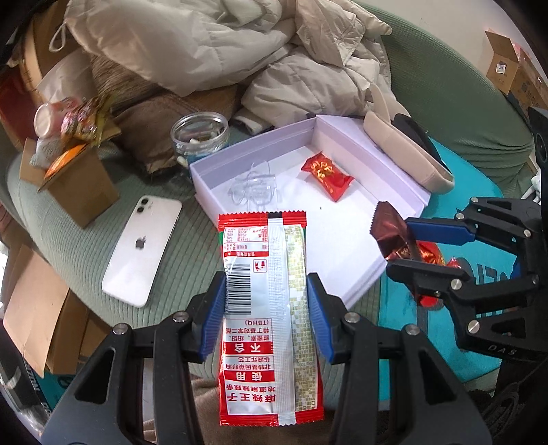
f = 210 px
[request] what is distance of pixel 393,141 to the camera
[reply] 10.3 inches, roughly.
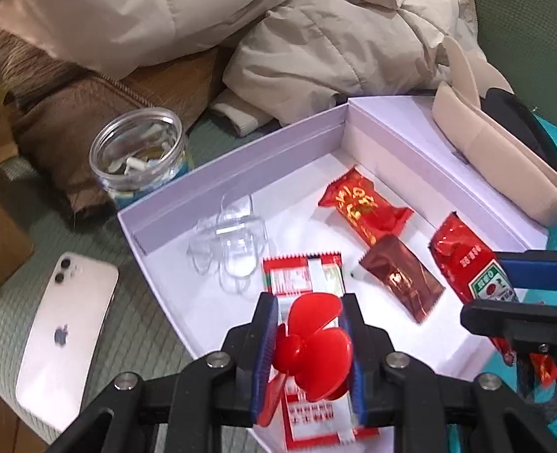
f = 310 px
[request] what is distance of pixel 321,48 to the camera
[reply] 11.3 inches, roughly.
